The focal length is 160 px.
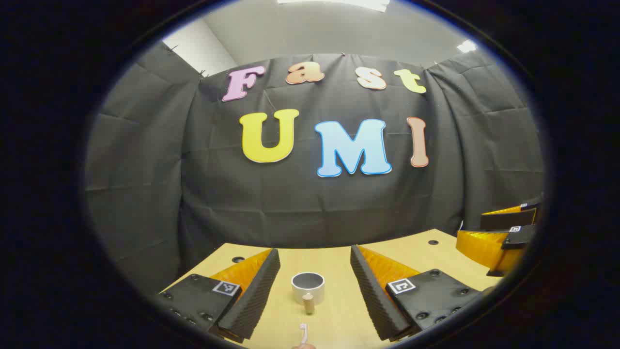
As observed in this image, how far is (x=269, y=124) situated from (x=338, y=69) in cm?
54.6

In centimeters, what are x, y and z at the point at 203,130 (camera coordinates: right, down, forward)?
(-61.7, -31.2, 69.2)

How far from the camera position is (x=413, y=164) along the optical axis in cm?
63.1

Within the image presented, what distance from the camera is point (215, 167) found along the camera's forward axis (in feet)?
2.266

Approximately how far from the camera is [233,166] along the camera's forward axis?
68.8 centimetres

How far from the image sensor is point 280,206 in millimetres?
681

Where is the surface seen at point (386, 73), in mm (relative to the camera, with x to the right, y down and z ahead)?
(461, -730, 651)

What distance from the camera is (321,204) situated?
674 mm

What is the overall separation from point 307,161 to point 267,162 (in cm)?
18.4

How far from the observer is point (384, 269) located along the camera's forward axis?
0.084 meters

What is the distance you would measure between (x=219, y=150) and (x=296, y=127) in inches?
16.53

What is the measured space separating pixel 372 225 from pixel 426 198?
0.350 meters

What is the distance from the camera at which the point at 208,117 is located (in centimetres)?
69.2

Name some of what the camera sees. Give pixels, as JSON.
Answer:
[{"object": "pale wooden desktop", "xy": [334, 310]}, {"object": "slim white toothbrush", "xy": [304, 338]}, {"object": "short white cylindrical cup", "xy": [308, 287]}]

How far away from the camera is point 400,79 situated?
2.128 feet
